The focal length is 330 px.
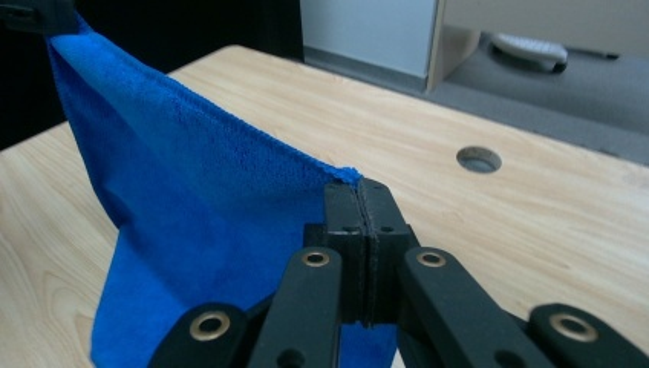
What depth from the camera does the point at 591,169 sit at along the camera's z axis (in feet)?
1.204

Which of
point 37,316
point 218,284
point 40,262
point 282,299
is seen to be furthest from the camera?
point 40,262

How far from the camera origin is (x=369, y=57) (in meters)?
1.725

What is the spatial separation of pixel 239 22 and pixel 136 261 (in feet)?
4.441

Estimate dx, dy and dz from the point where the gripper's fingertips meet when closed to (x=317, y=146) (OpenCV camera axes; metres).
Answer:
(-0.017, -0.055, 0.319)

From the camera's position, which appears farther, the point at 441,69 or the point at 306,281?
the point at 441,69

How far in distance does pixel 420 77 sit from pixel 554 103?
0.601 metres

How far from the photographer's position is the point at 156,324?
268mm

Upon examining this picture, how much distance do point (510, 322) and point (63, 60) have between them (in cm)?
27.9

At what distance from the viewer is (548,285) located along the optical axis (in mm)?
275

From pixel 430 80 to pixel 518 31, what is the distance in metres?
0.402

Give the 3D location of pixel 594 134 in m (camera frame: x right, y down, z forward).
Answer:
(1.070, -0.195, 1.305)

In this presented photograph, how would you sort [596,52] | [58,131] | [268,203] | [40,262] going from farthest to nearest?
[596,52]
[58,131]
[40,262]
[268,203]

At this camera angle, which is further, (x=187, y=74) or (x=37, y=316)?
(x=187, y=74)

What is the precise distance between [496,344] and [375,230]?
1.39 inches

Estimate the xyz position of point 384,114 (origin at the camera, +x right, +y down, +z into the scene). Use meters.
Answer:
(0.087, -0.099, 0.474)

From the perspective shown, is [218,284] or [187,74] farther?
[187,74]

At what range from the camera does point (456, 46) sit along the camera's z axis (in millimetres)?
1643

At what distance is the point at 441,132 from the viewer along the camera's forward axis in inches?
17.06

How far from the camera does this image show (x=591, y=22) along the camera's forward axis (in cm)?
112.0

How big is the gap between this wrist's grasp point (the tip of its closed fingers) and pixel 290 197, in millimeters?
38

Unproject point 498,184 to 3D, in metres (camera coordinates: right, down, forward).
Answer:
(0.189, 0.001, 0.360)

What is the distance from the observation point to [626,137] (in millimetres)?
1281

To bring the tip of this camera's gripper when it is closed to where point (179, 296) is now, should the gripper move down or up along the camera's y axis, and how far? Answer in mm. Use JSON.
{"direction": "down", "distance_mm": 88}

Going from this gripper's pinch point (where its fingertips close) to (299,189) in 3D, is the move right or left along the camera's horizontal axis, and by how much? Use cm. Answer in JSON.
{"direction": "left", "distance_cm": 1.9}

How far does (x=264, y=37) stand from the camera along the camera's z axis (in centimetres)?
152.9

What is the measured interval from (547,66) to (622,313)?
1.856m
